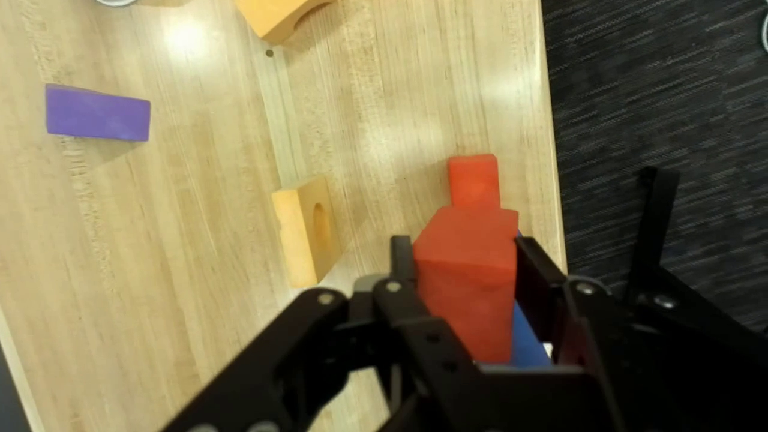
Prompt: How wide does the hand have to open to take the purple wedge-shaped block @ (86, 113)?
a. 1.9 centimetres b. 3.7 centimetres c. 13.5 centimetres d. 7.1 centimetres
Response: b. 3.7 centimetres

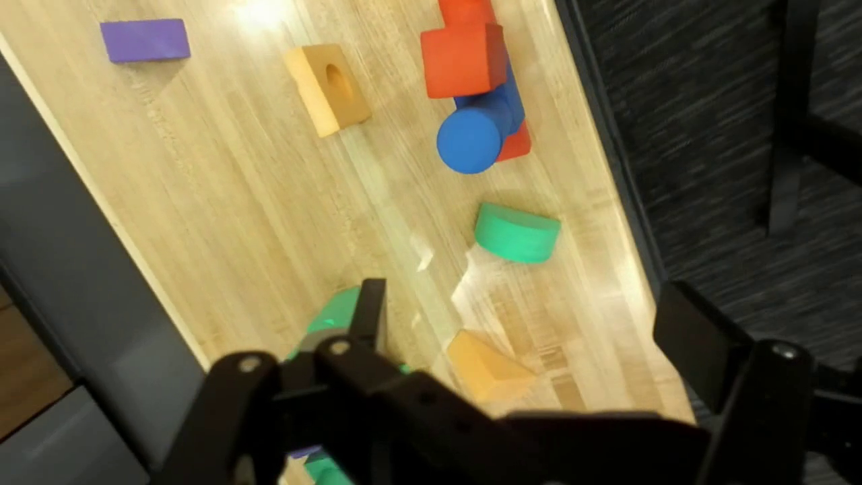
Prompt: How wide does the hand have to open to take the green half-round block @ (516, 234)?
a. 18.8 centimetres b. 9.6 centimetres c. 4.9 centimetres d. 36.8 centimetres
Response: c. 4.9 centimetres

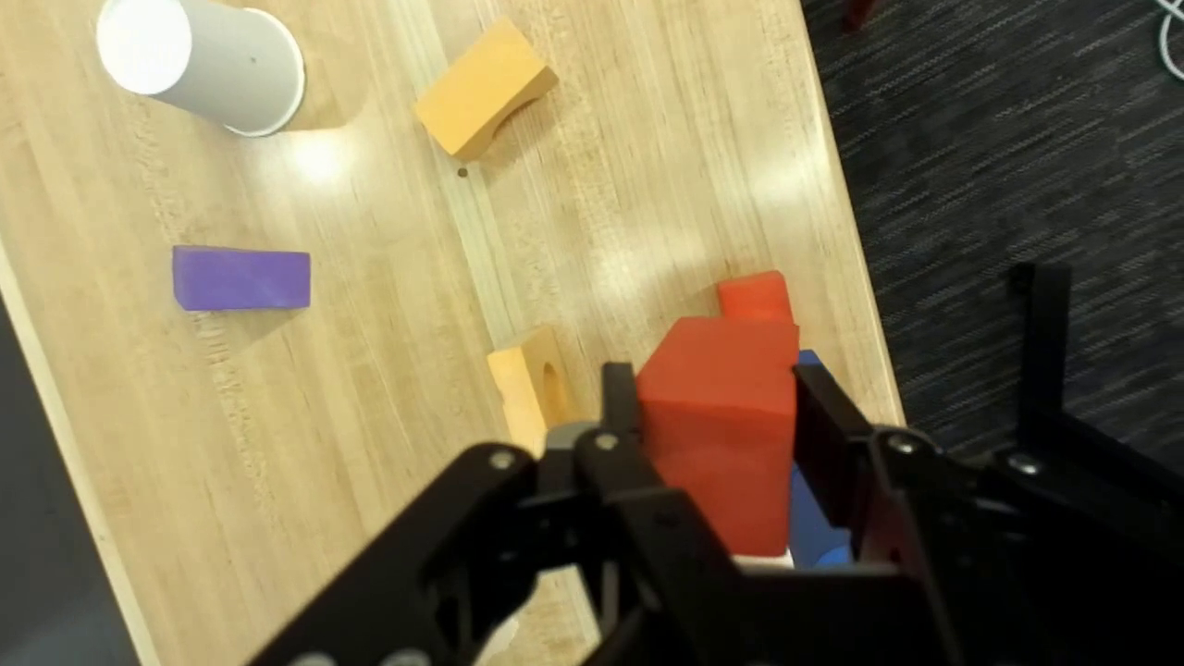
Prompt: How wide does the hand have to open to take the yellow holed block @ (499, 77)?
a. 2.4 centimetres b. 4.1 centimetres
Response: b. 4.1 centimetres

